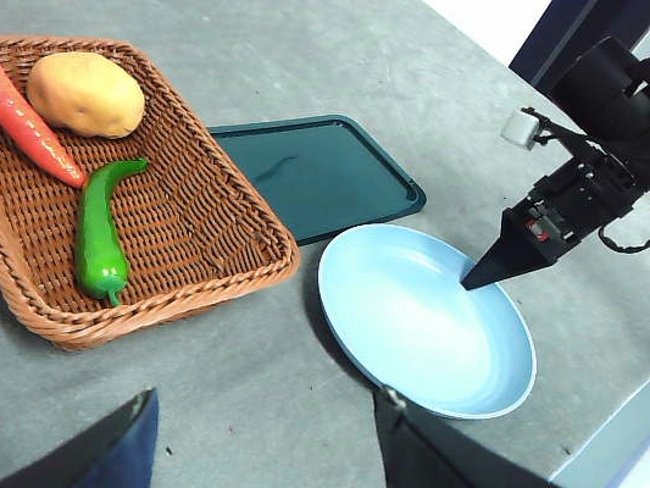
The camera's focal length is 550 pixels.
Who is nearer to the camera, the plate or the wicker basket?
the wicker basket
Could you tell me the width of the yellow-orange potato (meters)?
0.064 m
What's the as-the-crow-flies distance from the carrot seen at [5, 92] to the dark green pepper seen at [99, 225] (meters)?
0.124 m
From this vantage point, how far off is the yellow-orange potato (meters)?
0.430 m
